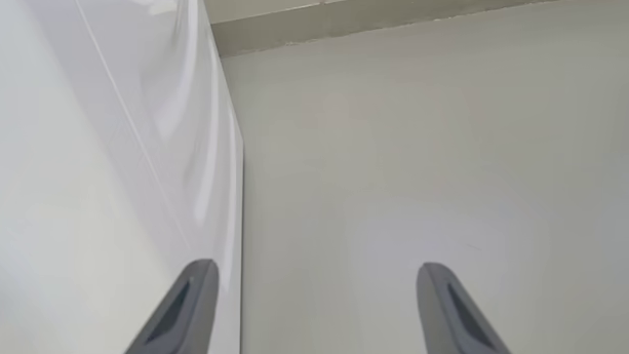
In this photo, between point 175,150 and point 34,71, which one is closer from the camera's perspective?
point 34,71

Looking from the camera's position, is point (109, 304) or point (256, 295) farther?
point (256, 295)

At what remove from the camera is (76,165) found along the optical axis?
0.25 meters

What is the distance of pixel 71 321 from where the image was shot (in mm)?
343

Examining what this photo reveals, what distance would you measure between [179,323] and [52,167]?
0.21 meters

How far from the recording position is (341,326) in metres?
0.51

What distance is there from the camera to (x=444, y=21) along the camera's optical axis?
0.99 m

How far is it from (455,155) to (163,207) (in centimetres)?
46.5

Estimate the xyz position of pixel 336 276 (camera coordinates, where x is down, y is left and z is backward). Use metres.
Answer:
(0.112, -0.024, -0.560)

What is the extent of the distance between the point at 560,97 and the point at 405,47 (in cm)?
29.2

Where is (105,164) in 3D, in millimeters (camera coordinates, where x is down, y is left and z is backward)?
(-6, 108, -257)

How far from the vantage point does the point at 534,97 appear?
2.506 feet

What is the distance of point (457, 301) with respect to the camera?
9.3cm

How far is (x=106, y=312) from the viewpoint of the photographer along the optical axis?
0.34 meters

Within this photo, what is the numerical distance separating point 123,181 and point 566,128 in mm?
624

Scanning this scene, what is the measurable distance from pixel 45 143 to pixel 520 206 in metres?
0.52

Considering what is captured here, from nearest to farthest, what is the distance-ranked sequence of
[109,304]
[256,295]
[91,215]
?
[91,215] < [109,304] < [256,295]

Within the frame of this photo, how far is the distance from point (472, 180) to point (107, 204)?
1.600 feet

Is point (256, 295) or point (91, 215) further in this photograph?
point (256, 295)

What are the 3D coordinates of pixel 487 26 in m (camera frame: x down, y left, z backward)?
(-0.279, -0.322, -0.957)

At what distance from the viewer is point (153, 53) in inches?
13.85

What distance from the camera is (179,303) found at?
0.09m

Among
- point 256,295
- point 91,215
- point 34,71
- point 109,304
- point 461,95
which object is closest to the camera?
point 34,71
